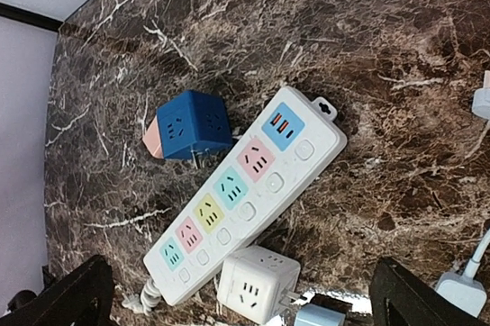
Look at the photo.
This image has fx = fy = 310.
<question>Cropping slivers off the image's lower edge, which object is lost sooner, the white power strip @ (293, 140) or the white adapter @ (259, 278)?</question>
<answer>the white adapter</answer>
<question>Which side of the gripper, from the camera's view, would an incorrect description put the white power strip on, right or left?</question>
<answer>left</answer>
